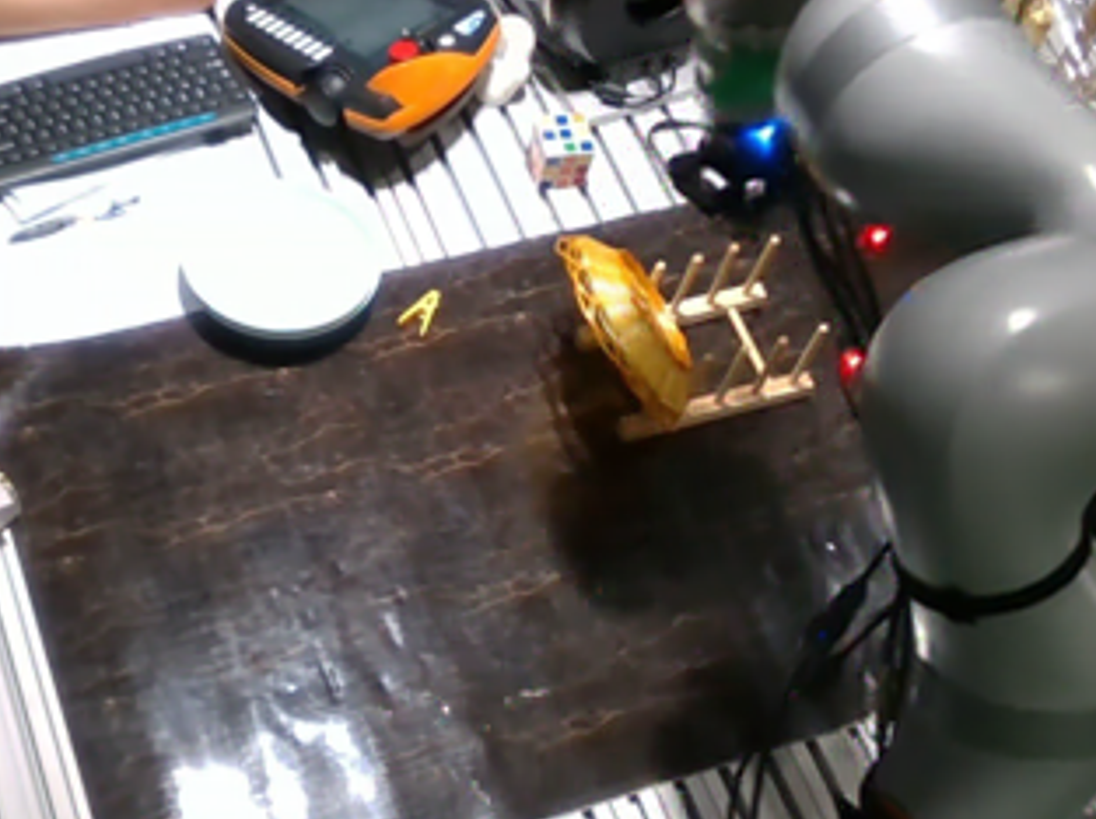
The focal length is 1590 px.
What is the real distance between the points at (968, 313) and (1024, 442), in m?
0.069
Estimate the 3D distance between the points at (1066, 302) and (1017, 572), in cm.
14.0
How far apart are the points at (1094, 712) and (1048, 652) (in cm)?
5.0
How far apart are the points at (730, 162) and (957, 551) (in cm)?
51.2
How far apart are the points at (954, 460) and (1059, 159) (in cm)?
18.4
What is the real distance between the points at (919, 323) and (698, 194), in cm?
49.4
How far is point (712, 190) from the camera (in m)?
1.283
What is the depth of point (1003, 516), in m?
0.800
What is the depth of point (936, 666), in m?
0.903
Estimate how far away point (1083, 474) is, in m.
0.794
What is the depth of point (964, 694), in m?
0.890
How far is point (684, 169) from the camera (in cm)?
124.6
